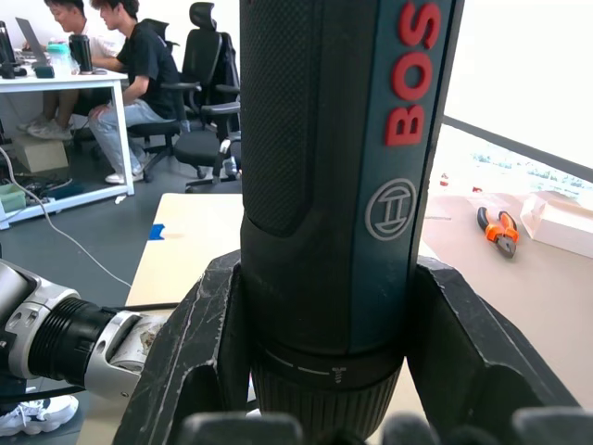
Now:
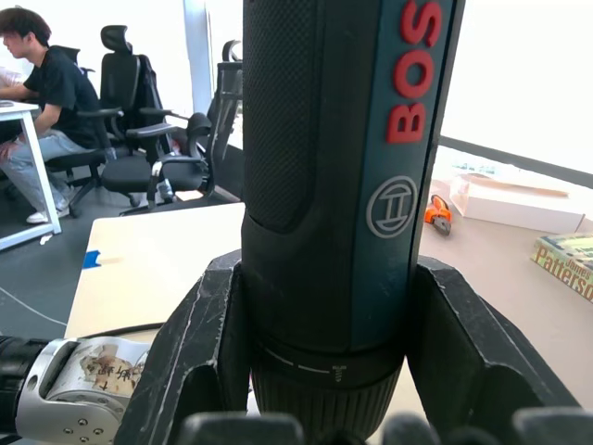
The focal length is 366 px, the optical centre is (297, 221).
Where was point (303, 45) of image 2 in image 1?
on the gripper
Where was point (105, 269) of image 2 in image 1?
[167, 243]
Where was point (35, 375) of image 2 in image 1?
[104, 341]
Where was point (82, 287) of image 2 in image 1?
[146, 258]
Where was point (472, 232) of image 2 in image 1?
[539, 257]
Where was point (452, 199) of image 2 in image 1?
[522, 219]
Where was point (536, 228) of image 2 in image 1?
out of view
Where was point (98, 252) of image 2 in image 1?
[163, 226]
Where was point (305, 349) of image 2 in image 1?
on the gripper
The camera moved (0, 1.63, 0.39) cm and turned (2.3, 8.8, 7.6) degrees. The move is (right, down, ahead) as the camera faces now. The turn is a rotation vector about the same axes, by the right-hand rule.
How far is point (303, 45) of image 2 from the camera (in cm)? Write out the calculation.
Match in image 1: it moves with the camera, so can't triangulate
Estimated depth ≈ 5.4 cm
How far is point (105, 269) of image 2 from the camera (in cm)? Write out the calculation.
Match in image 1: (167, 243)
Lens distortion: small
Corrected for the turn = (167, 243) rotated by (-2.3, -8.8, -7.6) degrees = (104, 282)
Shift in y = 282 - 269 = 13 px
Pixels from centre = 282 - 221 = 61 px
Depth = (focal length · move down - pixels from centre · move ahead) / shift = (366 · 1.63 - 61 · 0.39) / 13 = (596.58 - 23.79) / 13 = 572.79 / 13 = 44.1 cm
